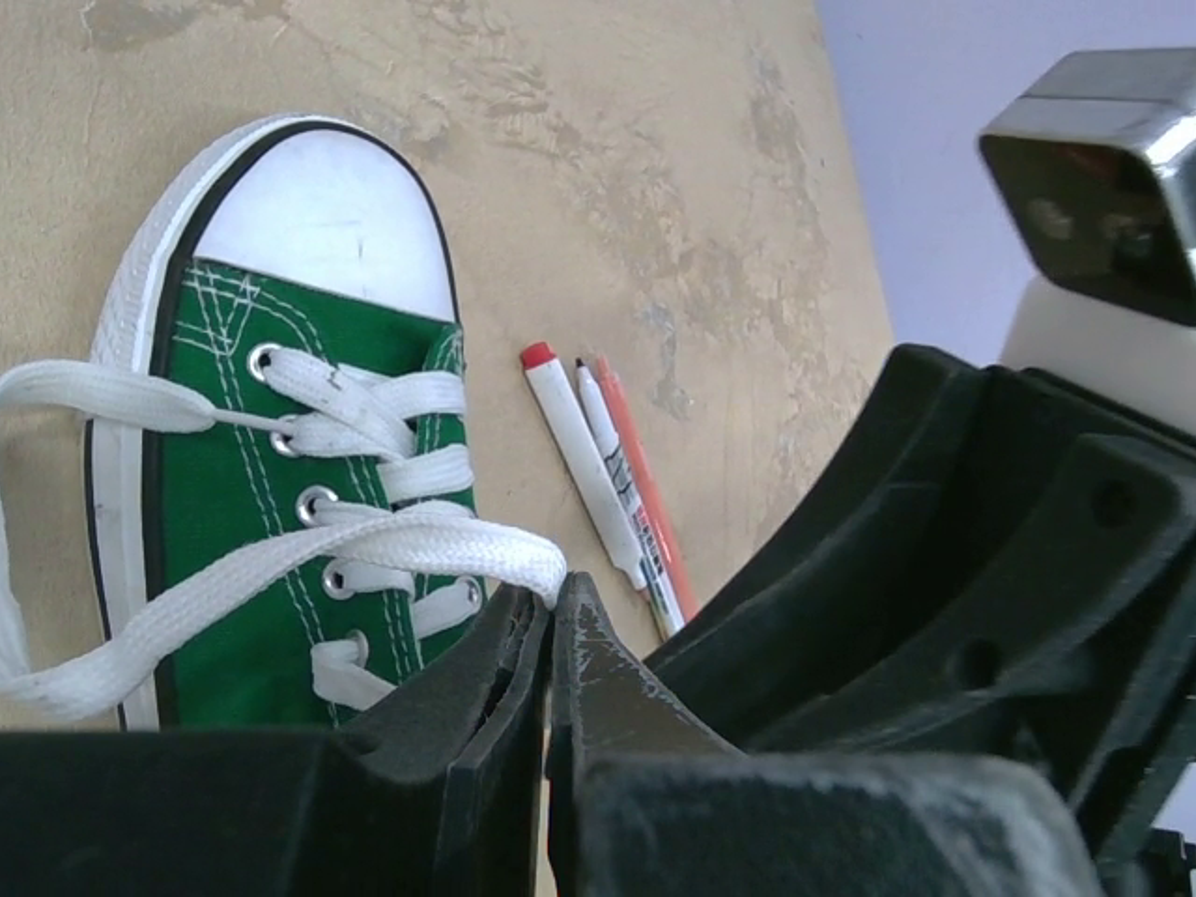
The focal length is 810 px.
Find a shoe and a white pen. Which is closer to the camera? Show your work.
Shoe: pixel (238, 412), depth ≈ 17.0 cm
White pen: pixel (541, 369), depth ≈ 29.4 cm
Comparison: 17.0 < 29.4
Answer: shoe
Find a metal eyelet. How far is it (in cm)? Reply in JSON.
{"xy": [266, 346], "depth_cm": 17.5}
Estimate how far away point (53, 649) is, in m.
0.169
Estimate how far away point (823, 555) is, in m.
0.162
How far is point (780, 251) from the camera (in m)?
0.499
